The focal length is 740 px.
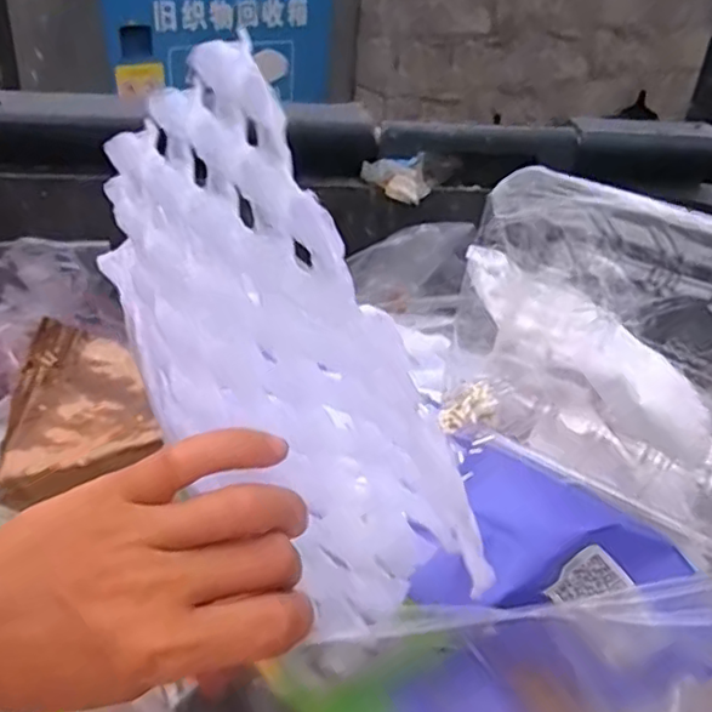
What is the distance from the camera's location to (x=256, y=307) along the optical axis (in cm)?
23.6

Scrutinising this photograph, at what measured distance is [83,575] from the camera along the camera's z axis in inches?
8.81

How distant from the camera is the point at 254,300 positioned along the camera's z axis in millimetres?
235

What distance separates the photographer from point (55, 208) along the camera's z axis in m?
0.694

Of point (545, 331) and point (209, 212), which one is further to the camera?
point (545, 331)

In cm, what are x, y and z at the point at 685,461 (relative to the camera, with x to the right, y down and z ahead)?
(14.7, 4.7, 32.8)

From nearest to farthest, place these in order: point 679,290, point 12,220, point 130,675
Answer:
point 130,675 → point 679,290 → point 12,220

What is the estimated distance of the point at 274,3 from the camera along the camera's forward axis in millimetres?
2534

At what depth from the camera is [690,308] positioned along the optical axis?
0.324 metres

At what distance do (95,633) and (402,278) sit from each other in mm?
545

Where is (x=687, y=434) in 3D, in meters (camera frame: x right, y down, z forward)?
(0.150, 0.036, 0.333)

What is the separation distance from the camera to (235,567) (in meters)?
0.231

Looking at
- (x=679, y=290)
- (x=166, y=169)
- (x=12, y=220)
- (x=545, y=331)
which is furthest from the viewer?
(x=12, y=220)

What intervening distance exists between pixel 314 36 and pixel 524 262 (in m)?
2.587

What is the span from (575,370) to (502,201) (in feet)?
0.297

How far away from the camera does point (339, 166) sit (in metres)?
0.715

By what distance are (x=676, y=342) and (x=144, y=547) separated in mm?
241

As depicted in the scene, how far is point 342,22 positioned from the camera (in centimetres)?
268.6

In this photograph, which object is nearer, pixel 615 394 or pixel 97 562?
pixel 97 562

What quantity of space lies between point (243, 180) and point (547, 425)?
0.207m

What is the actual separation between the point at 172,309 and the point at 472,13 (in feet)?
9.047

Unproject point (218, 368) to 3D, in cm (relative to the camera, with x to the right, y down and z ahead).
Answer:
(-4.7, 0.4, 25.0)

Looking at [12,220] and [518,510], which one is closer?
[518,510]
